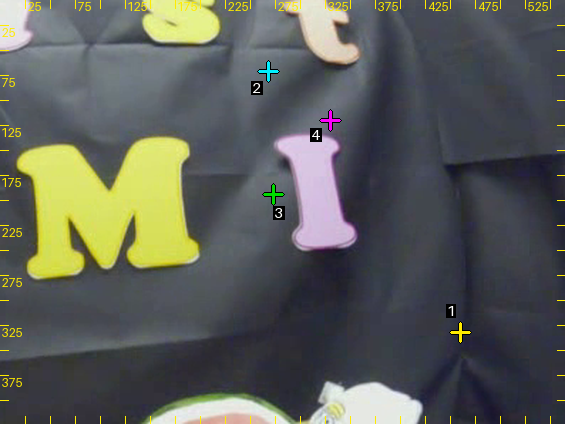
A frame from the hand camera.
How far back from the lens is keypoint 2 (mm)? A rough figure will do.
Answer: 1094 mm
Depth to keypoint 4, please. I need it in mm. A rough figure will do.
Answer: 1128 mm
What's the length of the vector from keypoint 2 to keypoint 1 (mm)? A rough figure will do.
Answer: 915 mm
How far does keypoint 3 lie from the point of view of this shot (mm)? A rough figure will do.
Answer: 1035 mm
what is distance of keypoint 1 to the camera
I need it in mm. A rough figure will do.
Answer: 1184 mm
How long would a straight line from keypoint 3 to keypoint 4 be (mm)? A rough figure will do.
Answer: 281 mm
